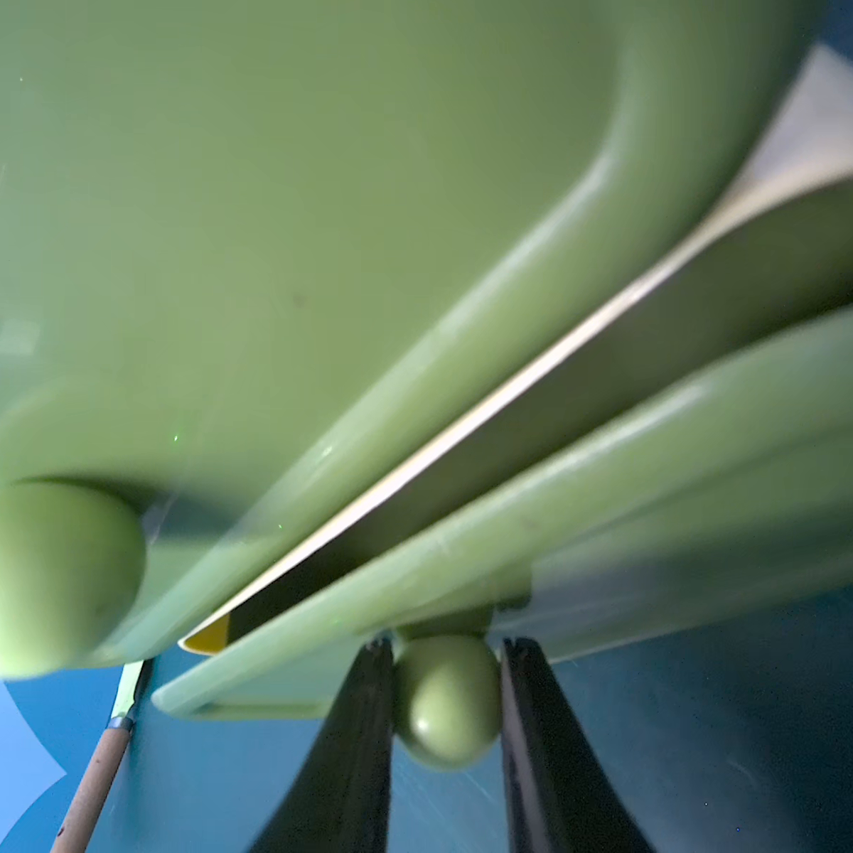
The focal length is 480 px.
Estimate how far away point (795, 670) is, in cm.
8.8
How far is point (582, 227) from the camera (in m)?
0.040
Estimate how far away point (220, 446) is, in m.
0.056
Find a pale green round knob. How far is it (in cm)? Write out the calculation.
Position in the image: (33, 566)
Edges: (17, 678), (43, 482)
Span in the image = √((43 − 17)² + (678 − 482)²) = 198 px
True span ≈ 2.2 cm
Distance = focal length × true span / span in the image = 480 × 2.2 / 198 = 5.3 cm
